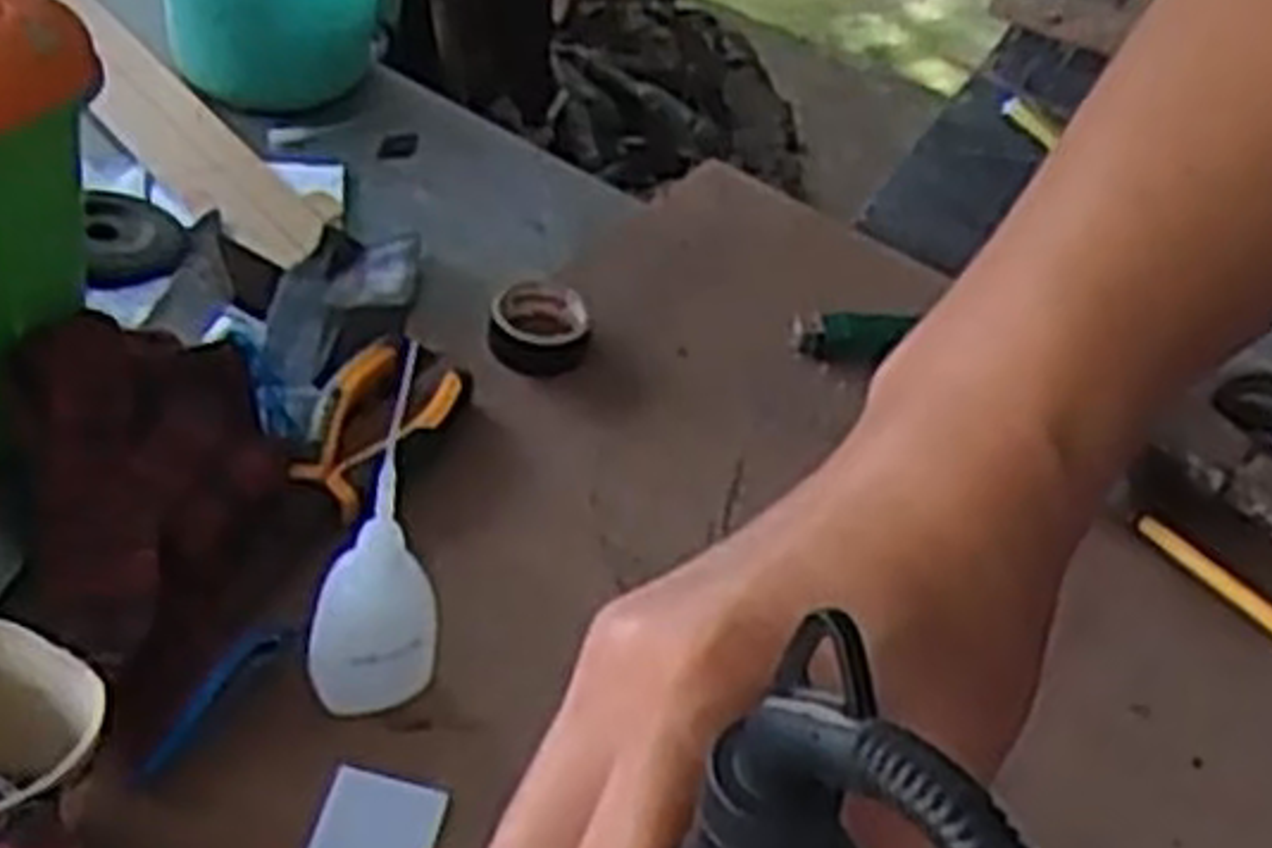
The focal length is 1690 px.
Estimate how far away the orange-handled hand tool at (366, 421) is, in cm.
68.5
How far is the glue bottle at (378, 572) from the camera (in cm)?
56.5
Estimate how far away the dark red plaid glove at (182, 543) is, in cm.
62.4
